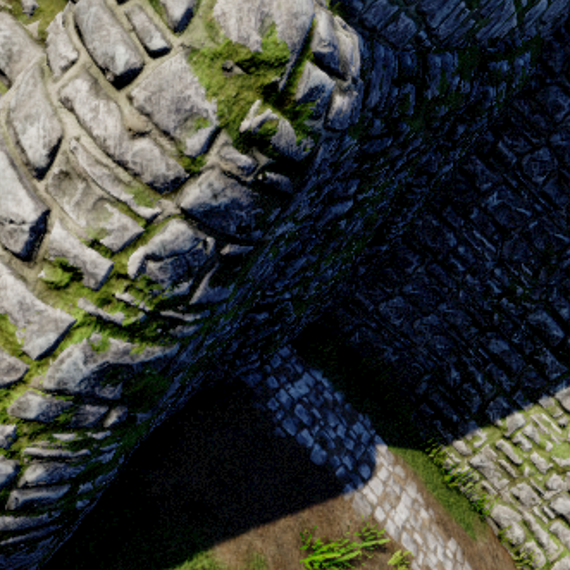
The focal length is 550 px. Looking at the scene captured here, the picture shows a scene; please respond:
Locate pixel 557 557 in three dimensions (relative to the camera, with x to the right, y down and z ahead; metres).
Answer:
(5.77, 5.78, 10.55)

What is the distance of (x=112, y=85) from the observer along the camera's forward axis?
3.01m

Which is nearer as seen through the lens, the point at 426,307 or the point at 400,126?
the point at 400,126

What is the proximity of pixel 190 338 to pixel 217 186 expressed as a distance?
3.83ft

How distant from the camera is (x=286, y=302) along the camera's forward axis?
726cm

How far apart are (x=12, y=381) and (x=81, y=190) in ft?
3.90

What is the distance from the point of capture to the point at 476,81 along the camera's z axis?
686 centimetres

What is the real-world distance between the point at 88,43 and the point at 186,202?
0.88 m

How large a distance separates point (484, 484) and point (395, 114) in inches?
343

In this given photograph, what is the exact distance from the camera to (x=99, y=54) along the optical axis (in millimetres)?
3014

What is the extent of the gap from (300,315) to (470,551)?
5833 mm

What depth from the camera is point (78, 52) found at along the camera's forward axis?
3121 millimetres

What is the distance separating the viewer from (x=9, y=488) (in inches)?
147

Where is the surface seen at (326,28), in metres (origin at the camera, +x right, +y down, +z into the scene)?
(0.25, -1.41, 3.17)

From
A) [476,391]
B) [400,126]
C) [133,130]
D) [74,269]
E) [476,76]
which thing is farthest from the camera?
[476,391]

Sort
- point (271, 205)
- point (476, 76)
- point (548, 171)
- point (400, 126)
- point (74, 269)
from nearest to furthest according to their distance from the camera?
point (74, 269) < point (271, 205) < point (400, 126) < point (476, 76) < point (548, 171)

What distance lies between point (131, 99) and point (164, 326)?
1.31 metres

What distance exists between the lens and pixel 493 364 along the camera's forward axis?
34.8ft

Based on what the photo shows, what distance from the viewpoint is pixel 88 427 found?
12.4 feet

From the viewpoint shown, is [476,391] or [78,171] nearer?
[78,171]

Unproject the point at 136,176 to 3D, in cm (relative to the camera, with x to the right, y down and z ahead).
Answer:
(-74, -55, 308)

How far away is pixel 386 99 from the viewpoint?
4.98m

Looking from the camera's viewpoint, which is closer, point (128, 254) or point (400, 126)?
point (128, 254)
